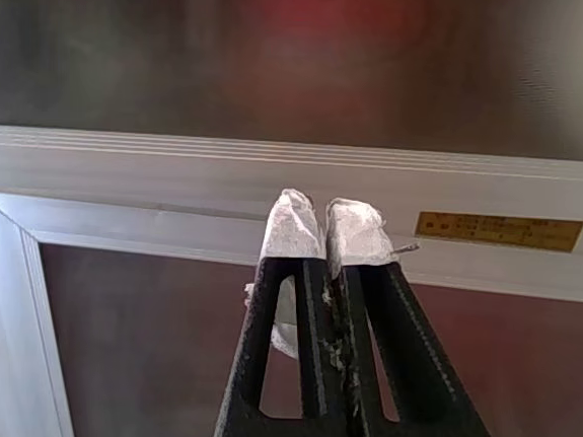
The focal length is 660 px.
the spot at pixel (x=516, y=402) vs the orange label near (x=497, y=230) nearer: The orange label near (x=497, y=230).
line length the spot at pixel (x=186, y=37) to the orange label near (x=497, y=230): 20 centimetres.
range to the spot at pixel (x=186, y=37): 34 centimetres.
the spot at pixel (x=84, y=92) observed depth: 36 centimetres.
the spot at pixel (x=409, y=124) observed depth: 35 centimetres.
the spot at pixel (x=3, y=117) depth value: 37 centimetres.
distance from camera to the spot at pixel (x=18, y=398): 49 centimetres.
Euclidean distance the spot at pixel (x=3, y=117) to the spot at pixel (x=537, y=318): 34 centimetres.
